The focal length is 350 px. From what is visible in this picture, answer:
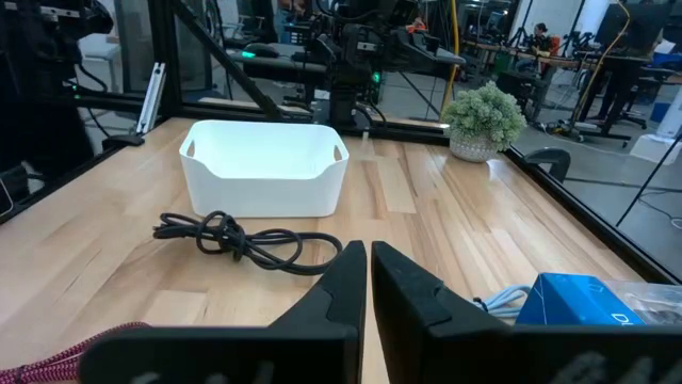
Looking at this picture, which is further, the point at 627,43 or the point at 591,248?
the point at 627,43

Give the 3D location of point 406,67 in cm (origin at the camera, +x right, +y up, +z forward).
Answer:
(10.6, 19.9, 54.1)

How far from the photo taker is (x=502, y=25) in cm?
423.5

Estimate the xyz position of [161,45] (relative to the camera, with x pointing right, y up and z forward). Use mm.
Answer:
(-340, 284, 651)

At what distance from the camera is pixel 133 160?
1.717 feet

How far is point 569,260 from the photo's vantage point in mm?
427

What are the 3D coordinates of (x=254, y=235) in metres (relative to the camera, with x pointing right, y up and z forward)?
(-0.092, -0.044, 0.372)

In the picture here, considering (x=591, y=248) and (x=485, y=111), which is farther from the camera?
(x=485, y=111)

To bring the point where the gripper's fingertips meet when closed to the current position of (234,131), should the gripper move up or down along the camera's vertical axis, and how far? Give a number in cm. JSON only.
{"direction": "up", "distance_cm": 10.4}

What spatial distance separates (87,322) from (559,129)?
4.837 metres

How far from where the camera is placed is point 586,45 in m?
3.757

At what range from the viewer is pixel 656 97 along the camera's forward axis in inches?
150.99

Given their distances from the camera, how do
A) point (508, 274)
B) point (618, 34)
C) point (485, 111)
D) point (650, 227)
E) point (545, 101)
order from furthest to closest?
point (545, 101) > point (618, 34) > point (650, 227) > point (485, 111) > point (508, 274)

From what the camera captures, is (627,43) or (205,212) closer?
(205,212)

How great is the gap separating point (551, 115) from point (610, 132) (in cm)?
64.8

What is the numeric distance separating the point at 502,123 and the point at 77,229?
64.7 cm

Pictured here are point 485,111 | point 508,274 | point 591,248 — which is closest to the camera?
point 508,274

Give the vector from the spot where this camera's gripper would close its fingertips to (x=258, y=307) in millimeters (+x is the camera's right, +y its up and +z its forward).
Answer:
(-83, -82, 195)

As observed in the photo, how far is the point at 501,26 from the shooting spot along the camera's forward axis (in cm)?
424.3

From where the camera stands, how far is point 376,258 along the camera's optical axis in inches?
3.57

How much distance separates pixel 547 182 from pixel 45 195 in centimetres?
75.6

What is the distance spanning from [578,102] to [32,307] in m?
4.971

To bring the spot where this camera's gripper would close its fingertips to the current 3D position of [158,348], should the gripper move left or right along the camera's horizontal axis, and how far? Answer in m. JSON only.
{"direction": "left", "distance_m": 0.028}

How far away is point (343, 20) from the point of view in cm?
60.4

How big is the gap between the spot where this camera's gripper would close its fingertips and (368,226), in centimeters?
33.2

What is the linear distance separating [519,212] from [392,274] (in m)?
0.515

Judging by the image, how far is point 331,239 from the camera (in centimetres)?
39.0
